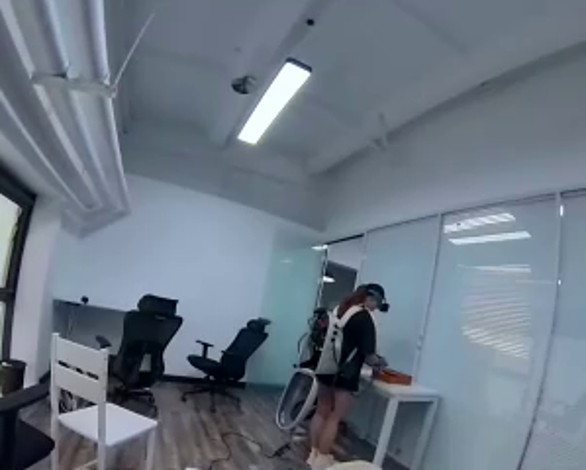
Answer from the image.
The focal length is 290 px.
What distance is there between the surface at (267,57) and the surface at (545,429)? Measure in feet. Return JSON.
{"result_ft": 12.2}
Out of the surface at (347,286) and the surface at (20,329), which one is the farther away? Return JSON.
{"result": "surface at (347,286)"}
How far into the scene is the surface at (563,328), counting from the camera? Measure in feet. Return JSON.
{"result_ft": 5.0}
What depth would a depth sensor at the camera report for the surface at (312,228)? Measure in feet. Return JSON.
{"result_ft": 15.5}
Now find how far the surface at (396,357) is from the surface at (312,228). Measure in feet. Return JSON.
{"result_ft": 8.3}
Determine whether the surface at (396,357) or the surface at (545,429) is closer to the camera. Return JSON.
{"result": "surface at (545,429)"}
How far away does the surface at (267,57) sit from the point where this was shot? Measure in feet. Return JSON.
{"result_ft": 9.0}
